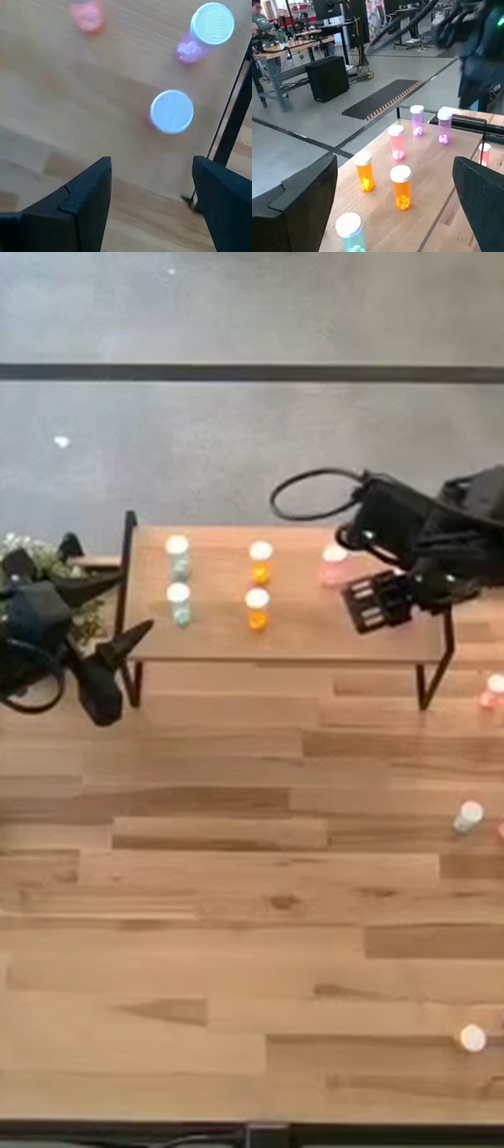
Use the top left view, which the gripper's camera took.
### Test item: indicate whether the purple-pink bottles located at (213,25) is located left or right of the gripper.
Confirmed: right.

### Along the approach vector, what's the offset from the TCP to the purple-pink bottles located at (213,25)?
58 mm or so.

